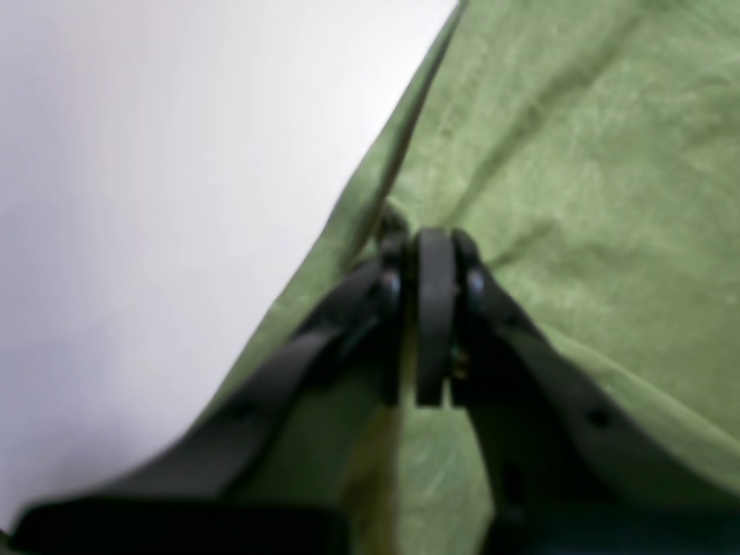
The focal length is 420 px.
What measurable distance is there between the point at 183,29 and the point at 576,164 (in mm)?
146

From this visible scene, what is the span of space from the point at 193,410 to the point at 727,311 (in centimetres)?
20.3

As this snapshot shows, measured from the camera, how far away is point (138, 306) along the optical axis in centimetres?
14.8

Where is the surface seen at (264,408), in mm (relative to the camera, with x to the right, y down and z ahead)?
(-16, 20, 66)

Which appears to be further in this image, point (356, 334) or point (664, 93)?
point (664, 93)

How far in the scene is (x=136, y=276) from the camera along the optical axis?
0.486 ft

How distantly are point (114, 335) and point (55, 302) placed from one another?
2.1 centimetres

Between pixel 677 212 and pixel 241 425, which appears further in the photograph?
pixel 677 212

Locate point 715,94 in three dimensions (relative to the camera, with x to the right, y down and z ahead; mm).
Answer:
(137, -73, 150)

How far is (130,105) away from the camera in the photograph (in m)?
0.149

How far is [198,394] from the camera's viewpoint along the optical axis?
148 millimetres

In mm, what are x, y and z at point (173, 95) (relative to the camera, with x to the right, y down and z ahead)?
(-65, -61, 149)

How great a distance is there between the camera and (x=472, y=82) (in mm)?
149

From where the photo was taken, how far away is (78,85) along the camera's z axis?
14.9cm

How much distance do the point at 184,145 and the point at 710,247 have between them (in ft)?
0.651

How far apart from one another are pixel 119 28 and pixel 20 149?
0.168 feet

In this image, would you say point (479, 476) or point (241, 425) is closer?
point (241, 425)

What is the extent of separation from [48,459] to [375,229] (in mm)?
131

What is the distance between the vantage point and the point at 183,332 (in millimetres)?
148

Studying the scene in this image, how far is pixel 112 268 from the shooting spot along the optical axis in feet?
0.486

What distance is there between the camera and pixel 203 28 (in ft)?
0.491
